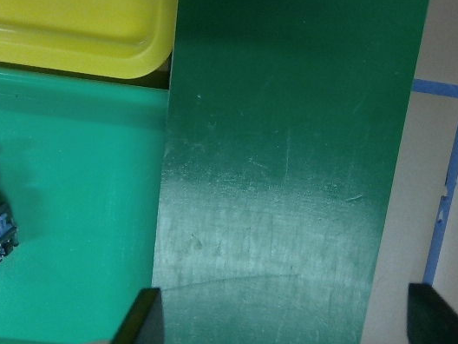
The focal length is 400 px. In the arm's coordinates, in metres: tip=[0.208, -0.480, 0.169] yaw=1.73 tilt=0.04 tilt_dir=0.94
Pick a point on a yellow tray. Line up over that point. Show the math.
Yellow tray: pixel (81, 6)
Spot straight below the gripper: (266, 215)
Error right in the image ≈ -0.130 m
Error up in the image ≈ 0.147 m
Image right, in the arm's axes = (cos(yaw), sin(yaw)) = (cos(1.73), sin(1.73)) = (-0.159, 0.987)
Image up, in the arm's axes = (-sin(yaw), cos(yaw)) = (-0.987, -0.159)
Move = error right × image right + error up × image up = -0.130 × (-0.159, 0.987) + 0.147 × (-0.987, -0.159) = (-0.124, -0.152) m
Target = tip + move = (0.208, -0.480) + (-0.124, -0.152) = (0.084, -0.632) m
Distance to move = √((-0.124)² + (-0.152)²) = 0.196 m
Already lined up (within 0.02 m)? 0.196 ≥ 0.02, so no
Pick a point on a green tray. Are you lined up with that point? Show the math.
Green tray: pixel (75, 145)
Spot straight below the gripper: (266, 215)
Error right in the image ≈ -0.145 m
Error up in the image ≈ 0.043 m
Image right, in the arm's axes = (cos(yaw), sin(yaw)) = (cos(1.73), sin(1.73)) = (-0.159, 0.987)
Image up, in the arm's axes = (-sin(yaw), cos(yaw)) = (-0.987, -0.159)
Move = error right × image right + error up × image up = -0.145 × (-0.159, 0.987) + 0.043 × (-0.987, -0.159) = (-0.019, -0.150) m
Target = tip + move = (0.208, -0.480) + (-0.019, -0.150) = (0.189, -0.630) m
Distance to move = √((-0.019)² + (-0.150)²) = 0.151 m
Lined up (within 0.02 m)? 0.151 ≥ 0.02, so no
